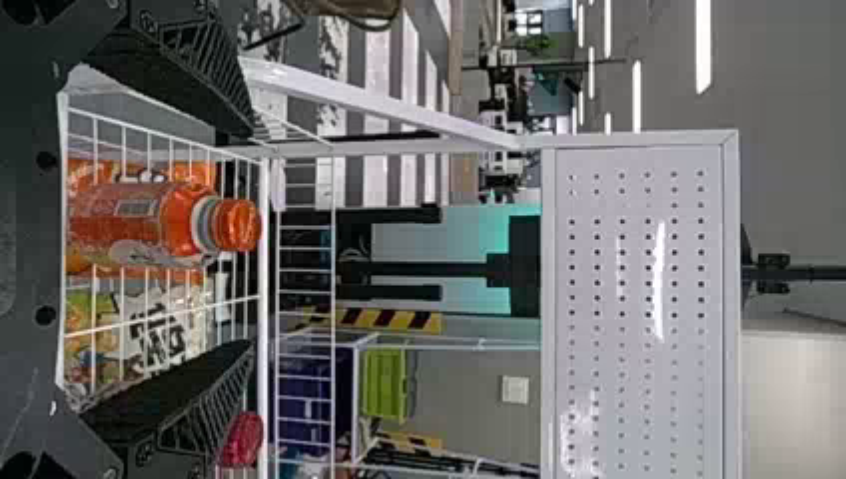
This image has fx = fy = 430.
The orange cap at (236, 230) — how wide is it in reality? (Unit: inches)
1.2 in
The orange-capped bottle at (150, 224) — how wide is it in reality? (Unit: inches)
2.2 in
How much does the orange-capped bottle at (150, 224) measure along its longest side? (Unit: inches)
5.2 in
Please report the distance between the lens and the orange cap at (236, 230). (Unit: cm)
29.7 cm
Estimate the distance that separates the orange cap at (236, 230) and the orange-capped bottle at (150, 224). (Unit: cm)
5.5 cm
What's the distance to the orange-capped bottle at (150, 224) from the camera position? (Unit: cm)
28.8 cm
